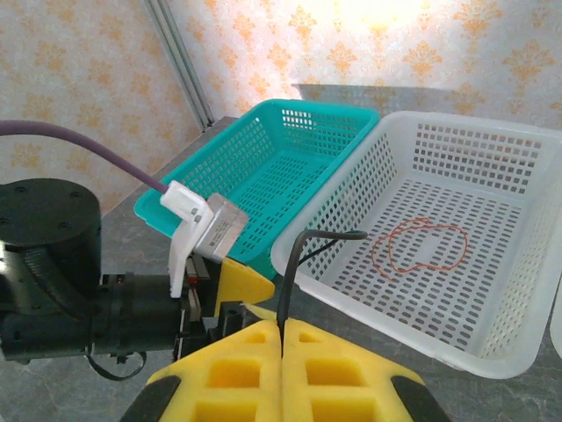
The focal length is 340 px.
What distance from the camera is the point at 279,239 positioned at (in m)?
0.407

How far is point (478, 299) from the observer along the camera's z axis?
0.403 metres

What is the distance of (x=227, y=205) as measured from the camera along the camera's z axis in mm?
248

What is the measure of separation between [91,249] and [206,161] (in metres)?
0.424

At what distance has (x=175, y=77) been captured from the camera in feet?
2.804

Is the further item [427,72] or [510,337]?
[427,72]

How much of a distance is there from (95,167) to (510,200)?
0.793 meters

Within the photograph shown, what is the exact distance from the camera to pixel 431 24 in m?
0.503

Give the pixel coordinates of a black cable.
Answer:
[293,264]

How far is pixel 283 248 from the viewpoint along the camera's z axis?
1.313ft

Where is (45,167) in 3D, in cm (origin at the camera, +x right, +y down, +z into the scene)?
(-47.3, -8.0, 67.2)

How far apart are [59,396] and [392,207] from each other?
0.533 metres

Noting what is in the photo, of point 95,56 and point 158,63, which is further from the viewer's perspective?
point 158,63

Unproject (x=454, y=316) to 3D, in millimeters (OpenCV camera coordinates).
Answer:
(197, 125, 396)

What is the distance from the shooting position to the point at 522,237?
0.439 metres

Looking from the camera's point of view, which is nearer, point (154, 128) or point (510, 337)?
point (510, 337)

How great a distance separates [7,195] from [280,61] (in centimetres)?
60.8

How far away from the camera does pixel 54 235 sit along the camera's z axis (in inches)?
6.98
